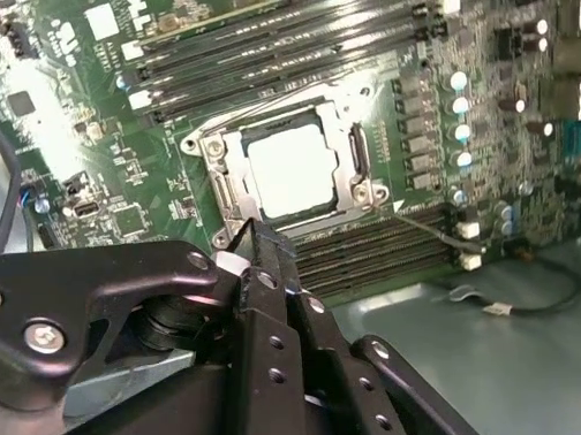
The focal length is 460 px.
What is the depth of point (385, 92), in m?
0.236
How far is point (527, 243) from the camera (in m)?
0.277
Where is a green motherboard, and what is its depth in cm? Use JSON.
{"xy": [144, 109], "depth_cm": 22.1}
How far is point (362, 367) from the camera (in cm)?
10.3
